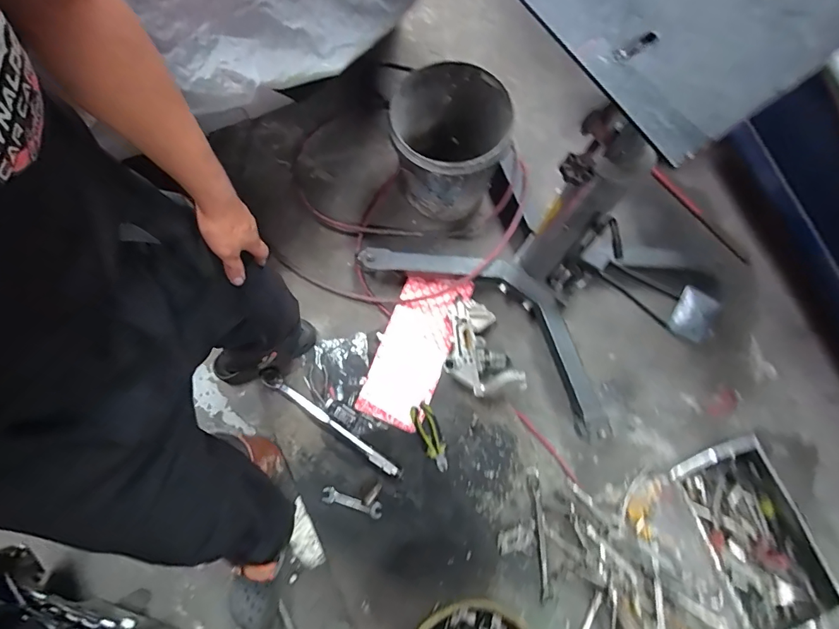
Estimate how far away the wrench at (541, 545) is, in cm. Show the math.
Opposite edges: (532, 472), (546, 601)
Actual size across the view ~ 32.7 cm
Size in pixels = sqrt((546 - 532)**2 + (601 - 472)**2) = 130 px
Focal length ~ 440 px
Distance = focal length * actual size / size in pixels = 440 * 32.7 / 130 = 110.7 cm
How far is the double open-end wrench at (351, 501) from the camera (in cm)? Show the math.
Opposite edges: (321, 497), (378, 495)
Actual size across the view ~ 14.5 cm
Size in pixels = sqrt((378 - 321)**2 + (497 - 495)**2) = 57 px
Distance = focal length * actual size / size in pixels = 440 * 14.5 / 57 = 111.9 cm
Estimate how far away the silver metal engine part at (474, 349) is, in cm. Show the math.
Opposite edges: (451, 307), (497, 394)
Actual size across the view ~ 26.7 cm
Size in pixels = sqrt((497 - 451)**2 + (394 - 307)**2) = 98 px
Distance = focal length * actual size / size in pixels = 440 * 26.7 / 98 = 119.9 cm
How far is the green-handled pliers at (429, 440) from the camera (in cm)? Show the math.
Opposite edges: (418, 406), (446, 471)
Actual size across the view ~ 18.6 cm
Size in pixels = sqrt((446 - 418)**2 + (471 - 406)**2) = 71 px
Distance = focal length * actual size / size in pixels = 440 * 18.6 / 71 = 115.3 cm
